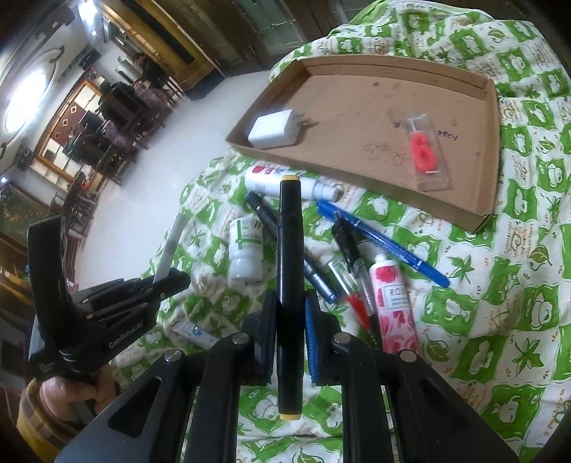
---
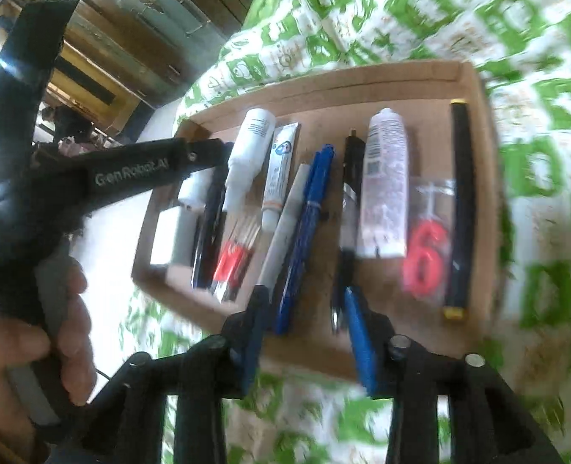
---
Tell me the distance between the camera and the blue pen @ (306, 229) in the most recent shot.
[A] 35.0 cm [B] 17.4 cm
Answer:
[B] 17.4 cm
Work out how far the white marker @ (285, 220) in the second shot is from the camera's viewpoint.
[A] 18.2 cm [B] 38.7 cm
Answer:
[A] 18.2 cm
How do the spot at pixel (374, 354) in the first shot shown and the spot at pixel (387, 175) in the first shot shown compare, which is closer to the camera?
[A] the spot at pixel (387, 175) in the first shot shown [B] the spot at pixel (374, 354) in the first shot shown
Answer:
[B] the spot at pixel (374, 354) in the first shot shown
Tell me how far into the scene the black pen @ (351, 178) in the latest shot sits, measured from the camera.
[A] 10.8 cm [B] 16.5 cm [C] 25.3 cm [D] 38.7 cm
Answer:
[B] 16.5 cm
